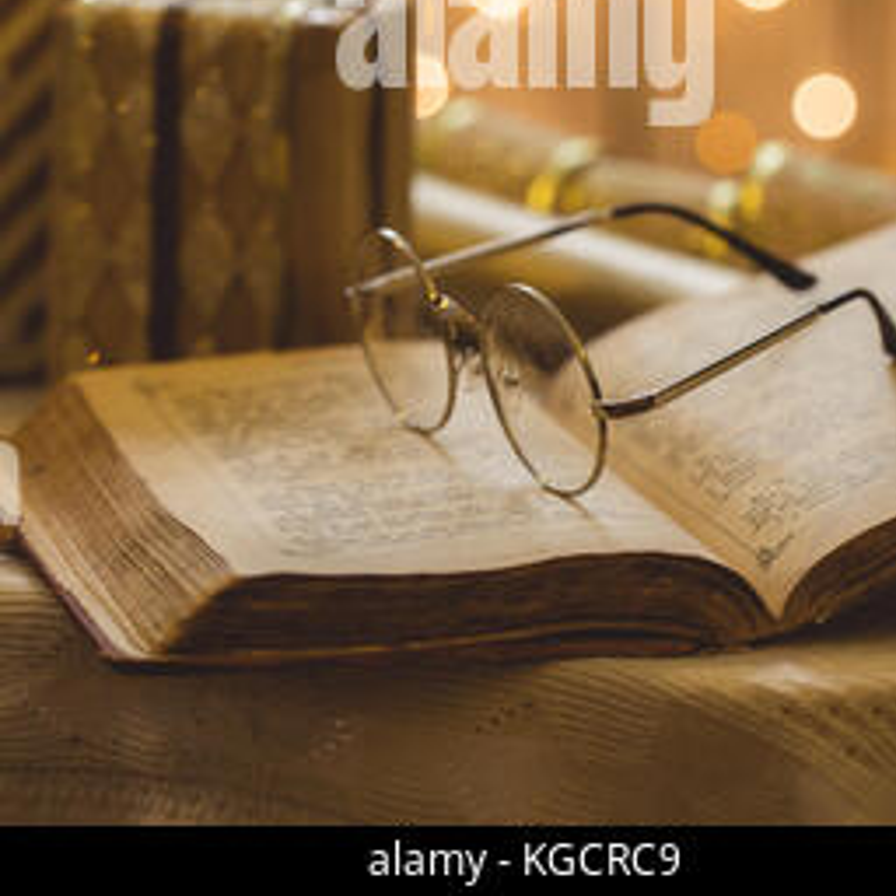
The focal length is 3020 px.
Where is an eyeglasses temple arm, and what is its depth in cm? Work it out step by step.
Location: (754, 351)
Edge pixels: (600, 407), (887, 309)
Span in pixels = √((887 − 600)² + (407 − 309)²) = 303 px
True span ≈ 7.0 cm
Depth = focal length × true span ÷ span in pixels = 3020 × 7.0 ÷ 303 = 69.8 cm
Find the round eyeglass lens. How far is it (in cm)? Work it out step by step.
Location: (544, 390)
Edge pixels: (509, 285), (579, 491)
Span in pixels = √((579 − 509)² + (491 − 285)²) = 218 px
True span ≈ 4.9 cm
Depth = focal length × true span ÷ span in pixels = 3020 × 4.9 ÷ 218 = 67.9 cm
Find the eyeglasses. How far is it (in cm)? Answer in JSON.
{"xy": [537, 344], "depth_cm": 67.4}
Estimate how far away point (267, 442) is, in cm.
69.2
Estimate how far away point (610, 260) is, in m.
0.859
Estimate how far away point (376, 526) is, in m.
0.640
